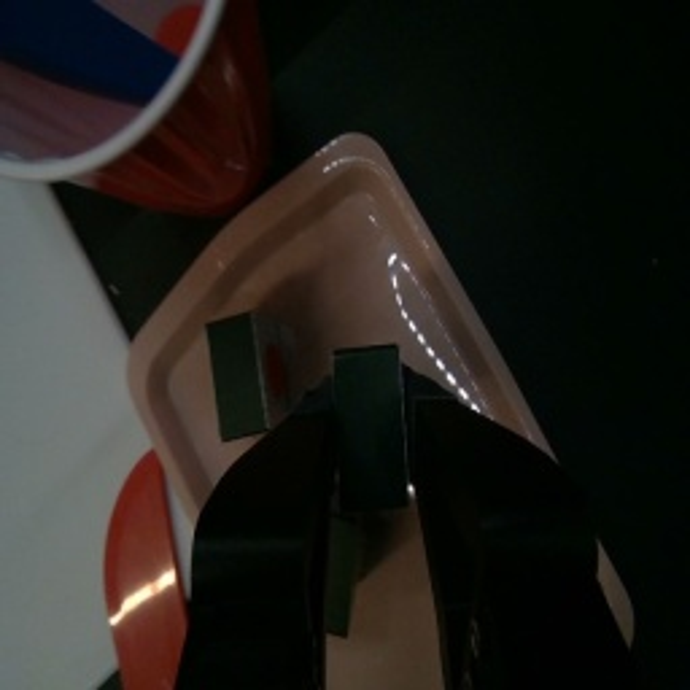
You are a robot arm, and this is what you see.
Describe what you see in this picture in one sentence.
Your dark gripper is holding a small green box-shaped block over a pinkish tray with similar blocks in it, with a red cup and a red object nearby on a dark and white surface.

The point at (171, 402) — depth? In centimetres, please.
Roughly 20.2 cm from the viewpoint.

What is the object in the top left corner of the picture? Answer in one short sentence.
It is a cup with a white rim.

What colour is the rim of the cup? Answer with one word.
White

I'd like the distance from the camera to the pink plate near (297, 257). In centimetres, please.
Roughly 20.0 cm from the viewpoint.

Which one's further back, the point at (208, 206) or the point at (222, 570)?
My answer is the point at (208, 206).

